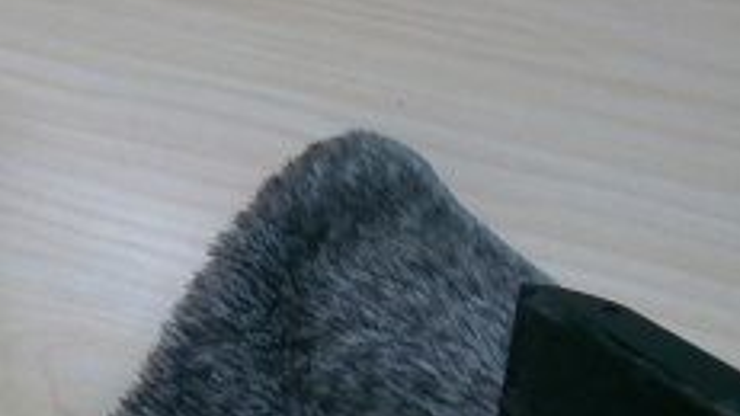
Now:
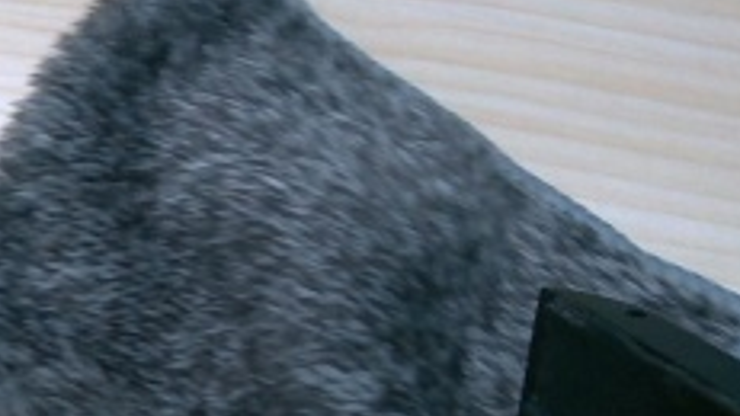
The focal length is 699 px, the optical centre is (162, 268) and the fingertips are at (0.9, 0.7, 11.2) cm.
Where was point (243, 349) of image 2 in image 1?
out of view
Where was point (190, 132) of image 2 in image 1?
[344, 306]
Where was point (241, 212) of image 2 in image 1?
[397, 393]
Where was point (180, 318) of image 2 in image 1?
out of view
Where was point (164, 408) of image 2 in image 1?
out of view
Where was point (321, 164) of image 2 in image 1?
[467, 352]
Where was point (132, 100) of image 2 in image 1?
[295, 273]
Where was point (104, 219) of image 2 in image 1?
[271, 384]
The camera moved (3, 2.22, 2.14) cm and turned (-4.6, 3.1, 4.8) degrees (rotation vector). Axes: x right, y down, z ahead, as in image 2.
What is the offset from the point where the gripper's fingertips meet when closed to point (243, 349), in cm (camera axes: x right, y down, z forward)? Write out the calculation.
Match in image 1: out of view, so can't triangulate
Depth ≈ 13.5 cm
Right of the camera = (x - centre x) × depth / focal length = (243 - 162) × 13.5 / 699 = 1.6 cm
Down from the camera = (y - centre y) × depth / focal length = (349 - 268) × 13.5 / 699 = 1.6 cm
From the fingertips = (right, down, depth) - fingertips = (1.6, 1.6, 13.5) - (0.9, 0.7, 11.2) = (0.7, 0.9, 2.3) cm
Between the fingers? no
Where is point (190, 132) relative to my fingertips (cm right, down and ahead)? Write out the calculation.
Match in image 1: (344, 306)
Lens distortion: small
Without the rotation = (344, 306) rotated by (4.6, -3.1, -4.8) degrees = (304, 236)
Parallax in x = 304 - 190 = 114 px
Pixels from centre = 304 - 162 = 142 px
Depth = (focal length × move right - pixels from centre × move ahead) / parallax = (699 × 3 - 142 × 2.14) / 114 = (2097 - 303.88) / 114 = 1793.12 / 114 = 15.7 cm
Right of the camera = (x - centre x) × depth / focal length = (190 - 162) × 15.7 / 699 = 0.6 cm
Down from the camera = (y - centre y) × depth / focal length = (132 - 268) × 15.7 / 699 = -3.1 cm
From the fingertips = (right, down, depth) - fingertips = (0.6, -3.1, 15.7) - (0.9, 0.7, 11.2) = (-0.3, -3.8, 4.5) cm
Between the fingers? no
